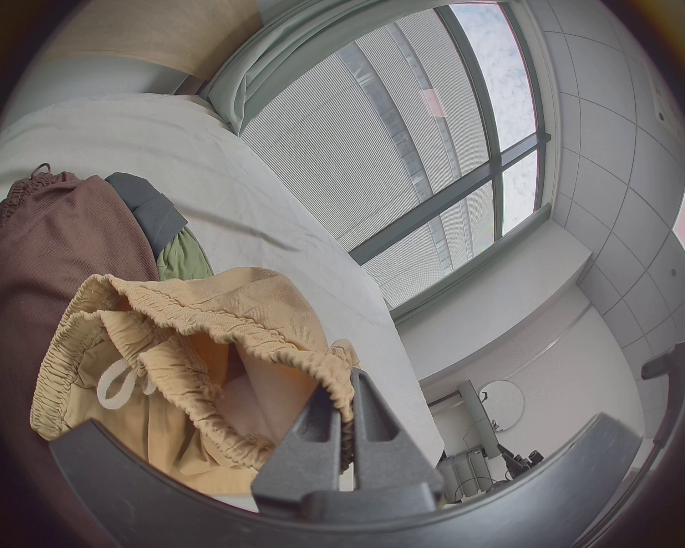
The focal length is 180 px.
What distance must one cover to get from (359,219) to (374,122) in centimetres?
70.5

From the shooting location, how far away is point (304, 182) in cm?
109.8

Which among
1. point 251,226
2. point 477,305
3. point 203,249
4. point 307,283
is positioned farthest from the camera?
point 477,305

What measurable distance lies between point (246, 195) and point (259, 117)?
64.3 cm

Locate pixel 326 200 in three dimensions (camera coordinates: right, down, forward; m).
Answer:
(-0.107, -0.513, 1.228)

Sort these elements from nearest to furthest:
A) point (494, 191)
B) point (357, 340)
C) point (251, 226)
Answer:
point (251, 226), point (357, 340), point (494, 191)

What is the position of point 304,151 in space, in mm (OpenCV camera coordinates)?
(-222, -732, 959)

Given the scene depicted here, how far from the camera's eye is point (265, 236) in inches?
19.92

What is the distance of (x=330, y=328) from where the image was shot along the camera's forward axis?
1.780 ft

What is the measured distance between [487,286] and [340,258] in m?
1.822

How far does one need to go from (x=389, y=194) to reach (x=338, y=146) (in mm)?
537

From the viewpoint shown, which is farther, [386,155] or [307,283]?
[386,155]

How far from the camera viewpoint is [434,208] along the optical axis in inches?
54.86

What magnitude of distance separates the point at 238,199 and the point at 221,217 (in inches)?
5.25

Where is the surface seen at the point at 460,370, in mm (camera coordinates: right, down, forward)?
(1509, 1223, 1941)

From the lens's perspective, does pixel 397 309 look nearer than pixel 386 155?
No

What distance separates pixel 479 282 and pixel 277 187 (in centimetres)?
225.5

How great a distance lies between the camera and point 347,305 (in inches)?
30.62

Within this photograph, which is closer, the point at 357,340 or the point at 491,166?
the point at 357,340

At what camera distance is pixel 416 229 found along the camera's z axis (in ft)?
4.990

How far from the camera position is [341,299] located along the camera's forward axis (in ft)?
2.508

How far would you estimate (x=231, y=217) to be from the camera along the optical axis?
0.403 metres

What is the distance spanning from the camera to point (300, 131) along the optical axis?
0.874 meters
